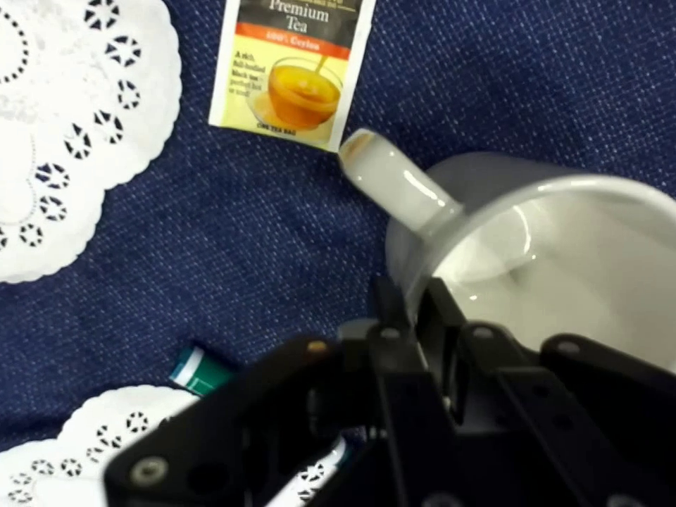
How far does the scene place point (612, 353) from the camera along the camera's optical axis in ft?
0.401

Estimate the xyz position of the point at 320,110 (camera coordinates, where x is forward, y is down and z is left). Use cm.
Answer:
(22.0, -6.1, 0.8)

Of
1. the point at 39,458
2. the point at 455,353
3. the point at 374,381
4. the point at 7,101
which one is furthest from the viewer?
the point at 39,458

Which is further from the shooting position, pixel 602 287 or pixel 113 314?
pixel 113 314

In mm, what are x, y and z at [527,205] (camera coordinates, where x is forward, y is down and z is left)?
(219, -20, -78)

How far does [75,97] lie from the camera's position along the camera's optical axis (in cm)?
21.1

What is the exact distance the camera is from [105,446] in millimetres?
270

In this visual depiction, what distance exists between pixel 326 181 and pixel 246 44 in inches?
2.59

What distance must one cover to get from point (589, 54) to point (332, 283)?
147 millimetres

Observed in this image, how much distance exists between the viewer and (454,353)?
13.2 centimetres

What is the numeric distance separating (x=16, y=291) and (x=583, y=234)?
252mm

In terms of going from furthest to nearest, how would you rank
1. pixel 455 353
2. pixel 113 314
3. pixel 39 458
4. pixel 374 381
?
pixel 39 458 > pixel 113 314 > pixel 455 353 > pixel 374 381

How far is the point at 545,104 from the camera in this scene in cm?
22.5

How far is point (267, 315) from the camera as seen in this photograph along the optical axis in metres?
0.254

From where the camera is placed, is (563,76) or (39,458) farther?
(39,458)

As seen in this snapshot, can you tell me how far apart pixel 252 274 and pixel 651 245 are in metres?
0.160

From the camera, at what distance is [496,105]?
225 millimetres

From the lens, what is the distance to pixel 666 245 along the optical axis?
161 mm

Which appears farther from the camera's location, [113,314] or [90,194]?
[113,314]

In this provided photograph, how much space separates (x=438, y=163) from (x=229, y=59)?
99mm

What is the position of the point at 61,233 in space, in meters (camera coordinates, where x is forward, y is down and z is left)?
(0.232, -0.009, 0.127)

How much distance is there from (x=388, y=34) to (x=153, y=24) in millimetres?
94

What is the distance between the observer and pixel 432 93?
0.221m
